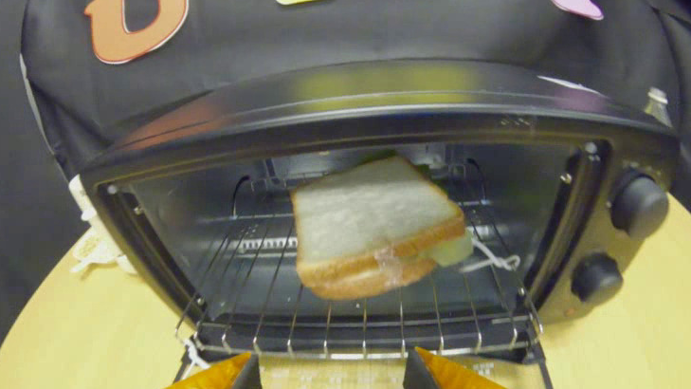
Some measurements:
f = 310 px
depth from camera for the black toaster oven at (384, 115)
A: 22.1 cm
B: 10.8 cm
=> B: 10.8 cm
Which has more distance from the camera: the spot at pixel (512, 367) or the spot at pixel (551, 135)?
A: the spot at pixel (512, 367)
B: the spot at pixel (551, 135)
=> A: the spot at pixel (512, 367)
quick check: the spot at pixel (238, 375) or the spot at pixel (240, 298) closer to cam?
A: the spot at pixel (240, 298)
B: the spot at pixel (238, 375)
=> B: the spot at pixel (238, 375)
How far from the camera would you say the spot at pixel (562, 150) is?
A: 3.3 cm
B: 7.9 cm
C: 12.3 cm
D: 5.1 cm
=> C: 12.3 cm
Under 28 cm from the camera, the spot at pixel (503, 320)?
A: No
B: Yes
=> B: Yes
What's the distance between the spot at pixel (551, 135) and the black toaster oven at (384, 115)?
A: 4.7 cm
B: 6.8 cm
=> B: 6.8 cm
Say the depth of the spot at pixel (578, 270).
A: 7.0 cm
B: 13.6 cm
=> B: 13.6 cm
